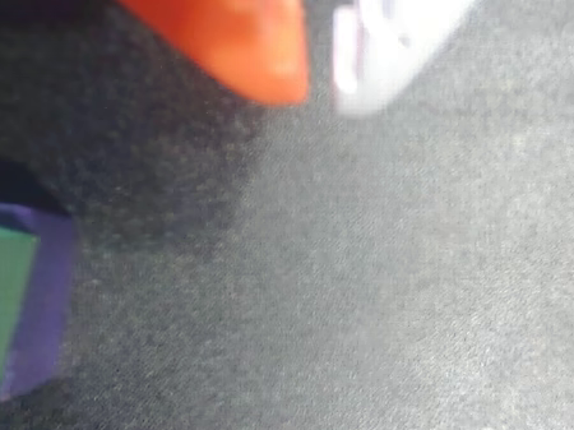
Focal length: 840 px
How far away from the viewer does the spot at (120, 320) sit in inches?
roughly 4.3 inches
Camera-to-spot at (128, 300) range in inches?
roughly 4.3 inches
What is the Euclidean distance between the spot at (277, 414) and the spot at (120, 320) in inches?
roughly 0.9 inches
Depth of the spot at (406, 259) from the viewer in inches?
roughly 4.2 inches
Need depth of the spot at (357, 310) from the camera. (in inches)
roughly 4.2 inches
